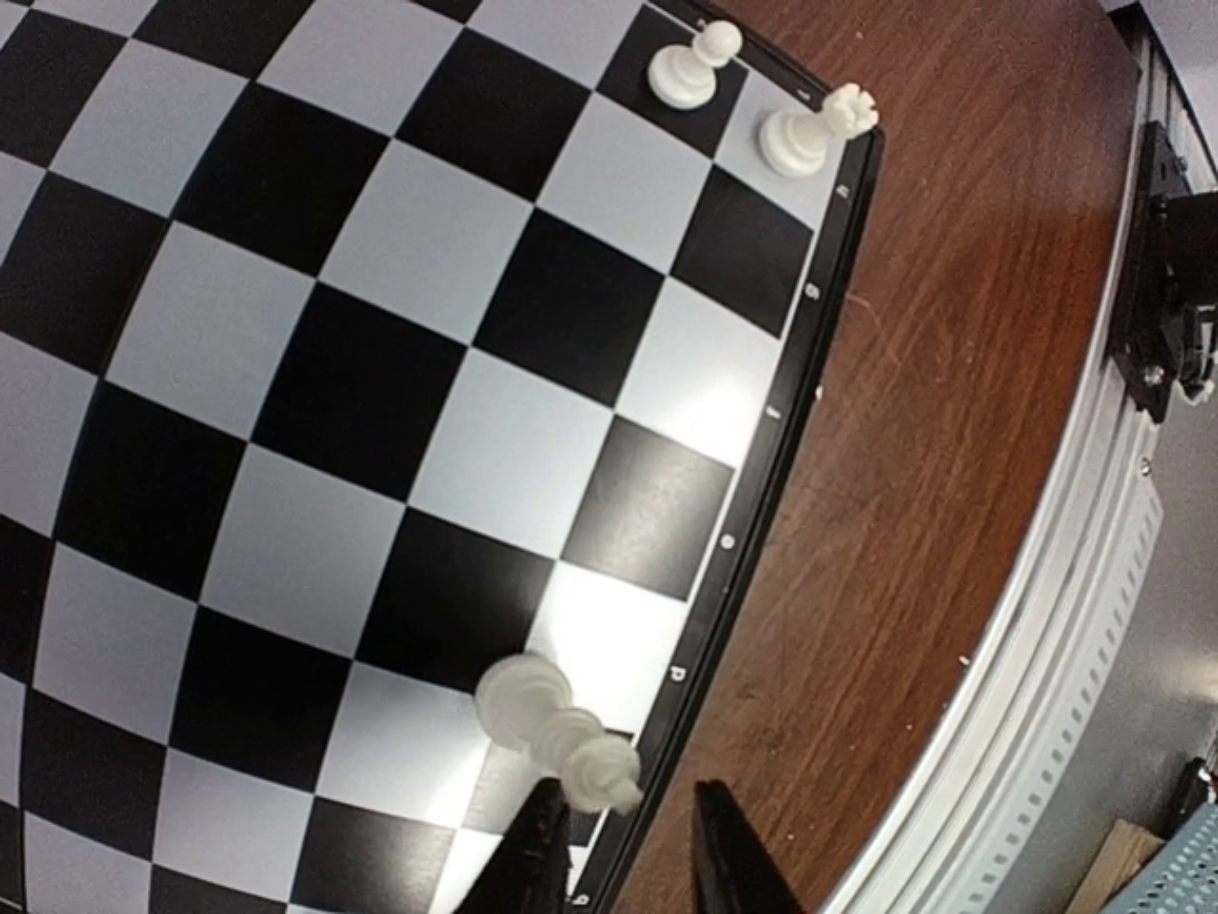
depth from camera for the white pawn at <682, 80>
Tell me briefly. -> Its depth is about 122 mm.
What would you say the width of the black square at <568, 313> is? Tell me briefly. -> Probably around 30 mm.
